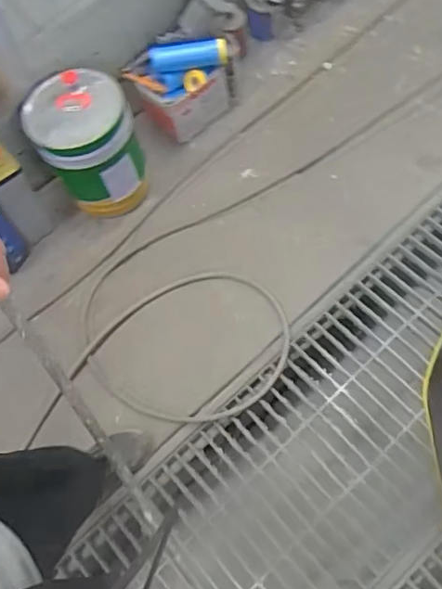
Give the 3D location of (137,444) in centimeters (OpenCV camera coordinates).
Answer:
(-21.3, 38.5, 138.6)

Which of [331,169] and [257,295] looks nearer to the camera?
[257,295]

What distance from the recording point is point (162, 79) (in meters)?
1.71

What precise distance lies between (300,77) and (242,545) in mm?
1500

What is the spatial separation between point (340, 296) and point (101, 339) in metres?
0.70

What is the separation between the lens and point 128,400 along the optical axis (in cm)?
148.7

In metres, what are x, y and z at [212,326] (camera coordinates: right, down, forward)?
(-0.025, 0.091, 1.564)

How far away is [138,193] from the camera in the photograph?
1.78 metres

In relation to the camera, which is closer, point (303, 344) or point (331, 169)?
point (303, 344)

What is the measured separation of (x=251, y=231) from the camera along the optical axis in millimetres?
1706

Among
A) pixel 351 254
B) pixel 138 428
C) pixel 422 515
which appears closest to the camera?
pixel 422 515

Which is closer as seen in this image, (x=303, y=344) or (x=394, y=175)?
(x=303, y=344)

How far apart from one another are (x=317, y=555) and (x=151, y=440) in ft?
1.64

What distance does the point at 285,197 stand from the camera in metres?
1.72

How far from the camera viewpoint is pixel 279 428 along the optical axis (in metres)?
1.53

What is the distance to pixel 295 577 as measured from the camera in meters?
1.32

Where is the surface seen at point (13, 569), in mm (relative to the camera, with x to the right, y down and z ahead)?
(-191, 254, 499)

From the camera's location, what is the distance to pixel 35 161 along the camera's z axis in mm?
1701

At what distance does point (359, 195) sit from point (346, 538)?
97.9 centimetres

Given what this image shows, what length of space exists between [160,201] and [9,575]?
4.571 ft

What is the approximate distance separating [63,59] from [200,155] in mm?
500

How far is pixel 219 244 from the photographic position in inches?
67.11

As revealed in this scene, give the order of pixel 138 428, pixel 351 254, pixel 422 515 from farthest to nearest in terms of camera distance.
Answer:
pixel 351 254 > pixel 138 428 > pixel 422 515
